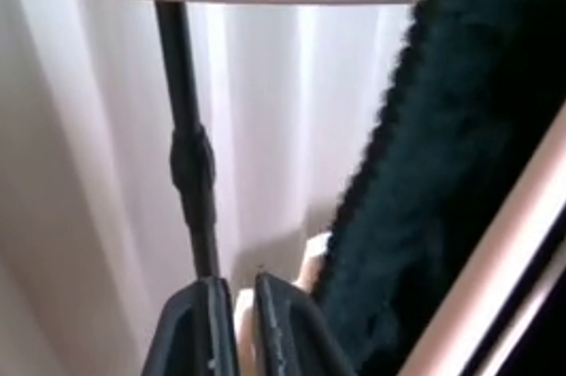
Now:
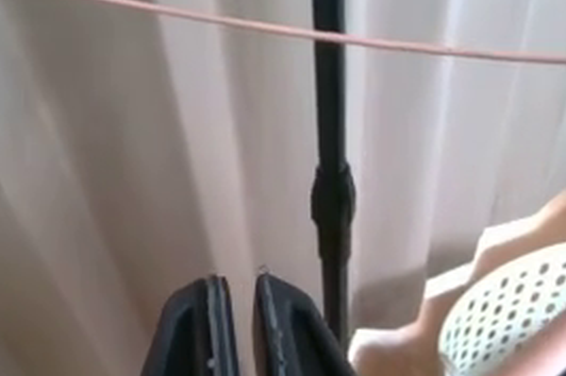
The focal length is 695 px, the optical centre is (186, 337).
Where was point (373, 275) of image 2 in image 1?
[252, 239]
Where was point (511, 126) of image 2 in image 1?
[371, 84]
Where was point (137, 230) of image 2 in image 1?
[7, 212]
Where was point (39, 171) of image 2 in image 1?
out of view
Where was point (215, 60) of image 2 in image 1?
[68, 31]
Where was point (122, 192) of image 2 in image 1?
out of view
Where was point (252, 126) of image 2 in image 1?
[115, 97]
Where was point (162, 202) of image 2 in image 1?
[30, 181]
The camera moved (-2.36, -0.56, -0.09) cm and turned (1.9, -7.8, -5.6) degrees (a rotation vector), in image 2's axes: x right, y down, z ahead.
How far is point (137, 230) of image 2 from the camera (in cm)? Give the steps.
Same point in image 1: (7, 212)
Lens distortion: small
With the camera's turn undone = (7, 212) rotated by (-1.9, 7.8, 5.6) degrees = (117, 227)
Parallax in x = 117 - 137 = -20 px
Pixels from centre = 117 - 186 = -69 px
Depth = (focal length × move right - pixels from centre × move ahead) / parallax = (695 × (-2.36) - (-69) × (-0.09)) / (-20) = (-1640.2 - 6.21) / (-20) = -1646.41 / (-20) = 82.3 cm
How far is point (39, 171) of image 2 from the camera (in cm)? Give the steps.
Same point in image 1: out of view, so can't triangulate
Depth ≈ 70.0 cm
